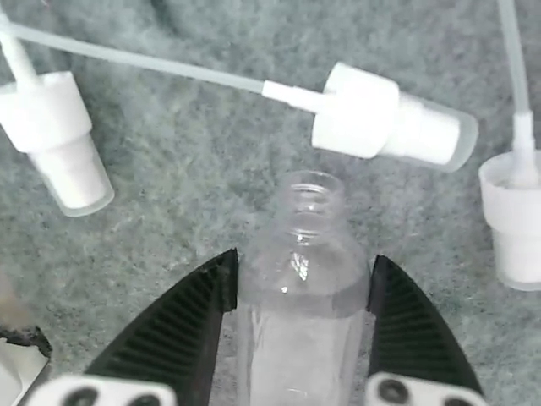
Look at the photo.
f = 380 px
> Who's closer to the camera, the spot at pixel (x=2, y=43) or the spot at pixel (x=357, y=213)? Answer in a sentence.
Looking at the spot at pixel (x=2, y=43) and the spot at pixel (x=357, y=213), what sits nearer the lens is the spot at pixel (x=2, y=43).
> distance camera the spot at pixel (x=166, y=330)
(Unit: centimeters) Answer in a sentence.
The distance from the camera to the spot at pixel (x=166, y=330) is 9.5 centimeters.
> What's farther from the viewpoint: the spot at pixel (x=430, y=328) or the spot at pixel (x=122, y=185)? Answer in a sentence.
Of the spot at pixel (x=430, y=328) and the spot at pixel (x=122, y=185), the more distant from the viewpoint is the spot at pixel (x=122, y=185).
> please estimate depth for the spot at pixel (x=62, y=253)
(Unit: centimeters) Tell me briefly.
The depth of the spot at pixel (x=62, y=253) is 15.2 centimeters.
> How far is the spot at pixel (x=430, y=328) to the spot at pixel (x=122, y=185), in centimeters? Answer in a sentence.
The distance of the spot at pixel (x=430, y=328) from the spot at pixel (x=122, y=185) is about 11.0 centimeters.
